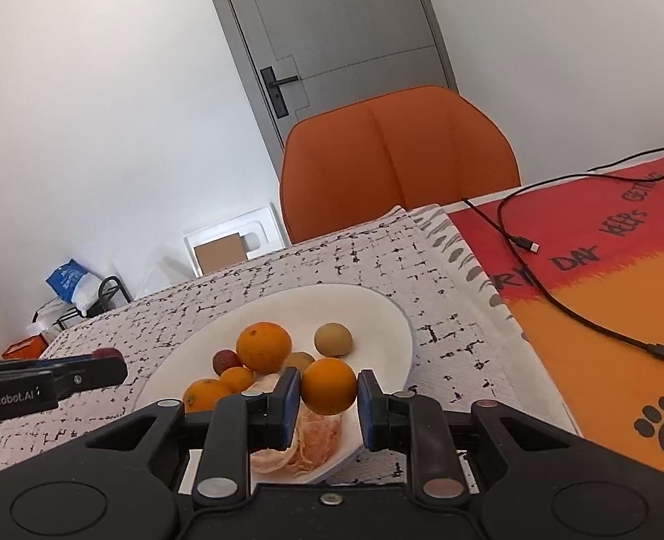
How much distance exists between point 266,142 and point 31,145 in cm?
132.6

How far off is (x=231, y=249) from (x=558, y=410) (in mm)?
1691

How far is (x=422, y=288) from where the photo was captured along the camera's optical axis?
0.333 meters

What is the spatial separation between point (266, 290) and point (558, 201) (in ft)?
1.204

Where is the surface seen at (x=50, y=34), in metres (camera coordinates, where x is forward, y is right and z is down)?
(1.279, -1.418, -1.216)

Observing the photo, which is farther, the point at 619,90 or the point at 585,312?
the point at 619,90

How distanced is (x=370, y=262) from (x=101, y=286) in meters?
1.743

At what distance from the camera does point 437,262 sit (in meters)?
0.362

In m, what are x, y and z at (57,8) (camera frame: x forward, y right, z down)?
(1.223, -1.385, -1.346)

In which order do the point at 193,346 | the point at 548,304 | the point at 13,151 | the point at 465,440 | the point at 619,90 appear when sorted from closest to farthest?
the point at 465,440, the point at 548,304, the point at 193,346, the point at 619,90, the point at 13,151

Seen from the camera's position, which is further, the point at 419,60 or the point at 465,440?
the point at 419,60

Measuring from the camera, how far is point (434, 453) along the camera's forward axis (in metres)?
0.067

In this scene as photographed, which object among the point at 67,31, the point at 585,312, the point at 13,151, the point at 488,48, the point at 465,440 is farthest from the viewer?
the point at 13,151

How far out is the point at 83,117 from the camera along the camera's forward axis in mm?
1498

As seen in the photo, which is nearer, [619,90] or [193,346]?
[193,346]

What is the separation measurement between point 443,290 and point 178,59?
166.0 cm

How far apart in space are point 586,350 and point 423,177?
60.1cm

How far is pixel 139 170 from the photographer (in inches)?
64.33

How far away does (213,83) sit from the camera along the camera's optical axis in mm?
1492

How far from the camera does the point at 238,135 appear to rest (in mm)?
1593

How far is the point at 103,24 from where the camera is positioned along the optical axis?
131.1 cm

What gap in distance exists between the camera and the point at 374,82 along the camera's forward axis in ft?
4.948

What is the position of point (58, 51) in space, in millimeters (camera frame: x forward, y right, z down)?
(1328, -1364, -1110)
